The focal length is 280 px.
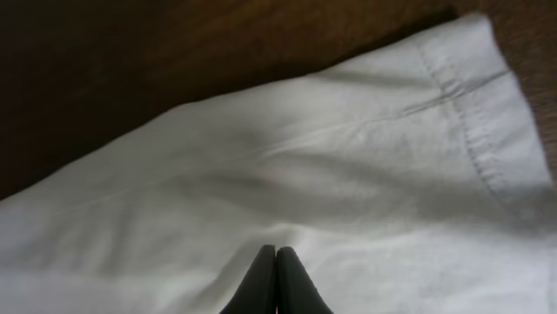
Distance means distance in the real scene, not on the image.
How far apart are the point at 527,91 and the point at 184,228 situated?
5.63 inches

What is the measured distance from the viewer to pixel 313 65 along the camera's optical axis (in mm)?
106

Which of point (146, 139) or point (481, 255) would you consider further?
point (146, 139)

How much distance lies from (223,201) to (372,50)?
0.281 ft

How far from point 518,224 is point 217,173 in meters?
0.117

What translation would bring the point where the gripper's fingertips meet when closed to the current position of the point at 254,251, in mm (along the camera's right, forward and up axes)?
(-9, 30, -7)

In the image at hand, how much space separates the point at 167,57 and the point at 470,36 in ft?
0.371

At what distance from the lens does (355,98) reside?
0.342 feet

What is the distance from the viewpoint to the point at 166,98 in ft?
0.399

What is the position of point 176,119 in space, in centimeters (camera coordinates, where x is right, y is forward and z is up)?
(-4.3, 12.2, 1.6)

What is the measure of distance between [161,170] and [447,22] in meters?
0.127

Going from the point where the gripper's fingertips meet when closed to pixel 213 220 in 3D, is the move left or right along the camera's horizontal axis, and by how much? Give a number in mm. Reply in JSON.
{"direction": "left", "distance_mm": 28}

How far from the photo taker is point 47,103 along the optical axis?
13.6 centimetres

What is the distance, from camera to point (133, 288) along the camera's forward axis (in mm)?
143

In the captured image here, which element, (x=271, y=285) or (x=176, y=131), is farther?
(x=176, y=131)

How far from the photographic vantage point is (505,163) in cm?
9.9

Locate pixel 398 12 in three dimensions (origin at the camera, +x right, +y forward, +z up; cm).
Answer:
(4.2, 9.7, 5.0)

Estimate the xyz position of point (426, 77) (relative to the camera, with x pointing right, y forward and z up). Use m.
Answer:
(0.053, 0.098, 0.028)

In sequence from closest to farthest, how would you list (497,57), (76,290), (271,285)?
(271,285)
(497,57)
(76,290)

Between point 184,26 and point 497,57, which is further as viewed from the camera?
point 184,26

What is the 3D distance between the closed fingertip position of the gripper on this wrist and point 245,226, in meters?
0.032

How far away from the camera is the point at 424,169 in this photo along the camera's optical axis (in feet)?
0.346

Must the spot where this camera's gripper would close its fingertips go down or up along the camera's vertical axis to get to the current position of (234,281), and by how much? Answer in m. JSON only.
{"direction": "down", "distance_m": 0.023}

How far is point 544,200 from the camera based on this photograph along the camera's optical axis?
0.098m

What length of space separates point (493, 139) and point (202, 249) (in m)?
0.125

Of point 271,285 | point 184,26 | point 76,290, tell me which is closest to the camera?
point 271,285

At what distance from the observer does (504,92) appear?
94mm
